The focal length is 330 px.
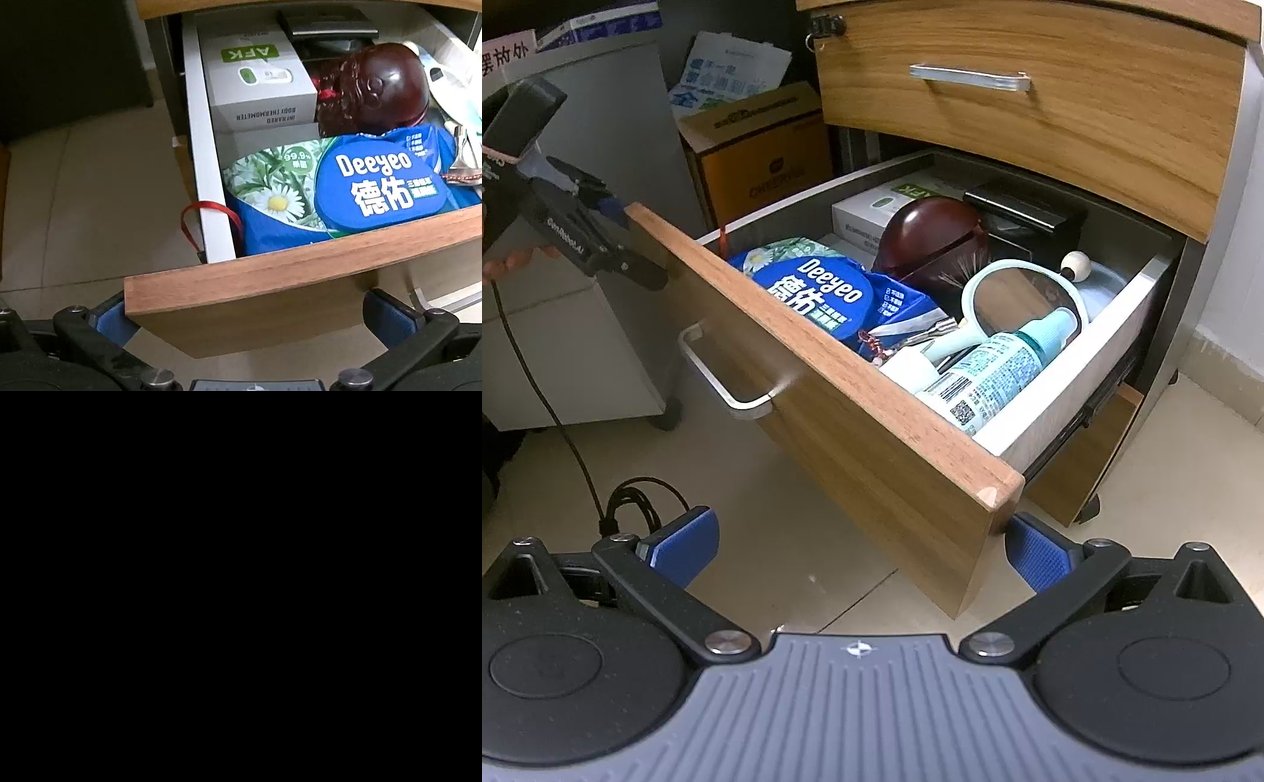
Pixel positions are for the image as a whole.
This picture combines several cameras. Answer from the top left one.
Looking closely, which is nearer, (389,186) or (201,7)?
(389,186)

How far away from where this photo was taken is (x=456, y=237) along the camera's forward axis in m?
0.112

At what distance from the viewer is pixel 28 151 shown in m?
0.715

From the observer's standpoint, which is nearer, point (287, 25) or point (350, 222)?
point (350, 222)

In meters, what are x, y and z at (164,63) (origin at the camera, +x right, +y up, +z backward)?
(-0.071, 0.122, -0.285)

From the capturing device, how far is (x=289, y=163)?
0.699 feet

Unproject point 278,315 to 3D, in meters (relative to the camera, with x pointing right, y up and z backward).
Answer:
(0.015, -0.047, -0.125)

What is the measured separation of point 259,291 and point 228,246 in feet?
0.190

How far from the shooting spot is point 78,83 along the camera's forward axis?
2.285 feet

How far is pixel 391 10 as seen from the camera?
33.5 centimetres

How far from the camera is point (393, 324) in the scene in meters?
0.099

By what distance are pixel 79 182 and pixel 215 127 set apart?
48.1cm

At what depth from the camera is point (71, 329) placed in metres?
0.080

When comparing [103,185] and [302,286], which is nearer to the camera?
[302,286]

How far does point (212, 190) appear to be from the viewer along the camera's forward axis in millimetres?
184

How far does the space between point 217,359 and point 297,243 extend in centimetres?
32.1

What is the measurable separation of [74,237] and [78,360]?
55.0 centimetres
